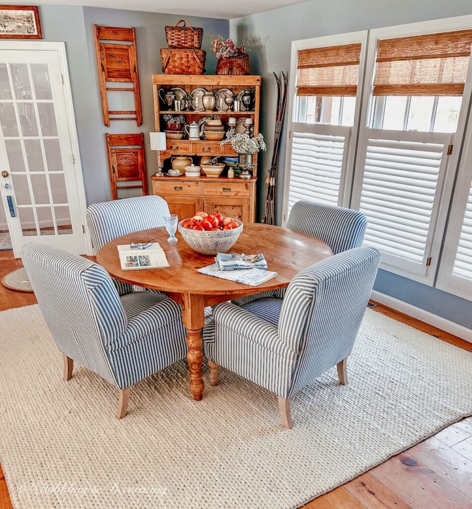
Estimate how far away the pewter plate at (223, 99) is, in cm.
425.4
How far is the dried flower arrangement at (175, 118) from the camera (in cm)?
428.9
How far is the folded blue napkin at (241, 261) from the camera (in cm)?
216.0
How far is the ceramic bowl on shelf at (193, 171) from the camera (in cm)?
427.7
